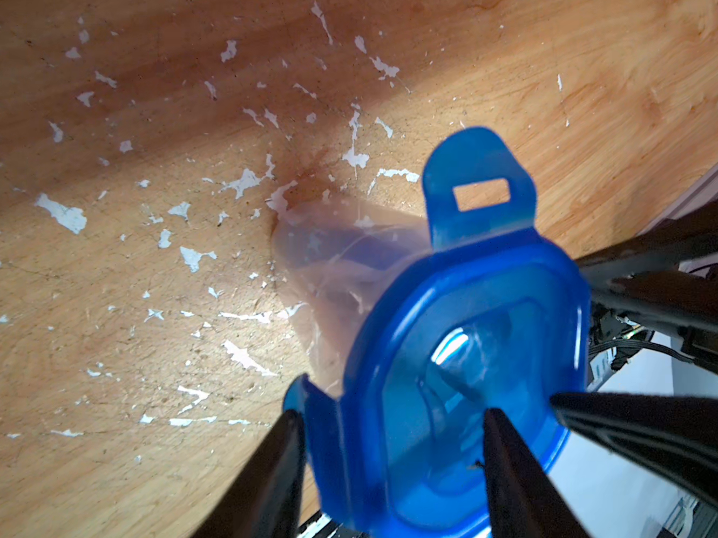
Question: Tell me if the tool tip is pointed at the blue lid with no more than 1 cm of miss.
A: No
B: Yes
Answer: A

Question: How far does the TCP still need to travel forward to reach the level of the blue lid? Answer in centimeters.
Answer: 1.1 cm

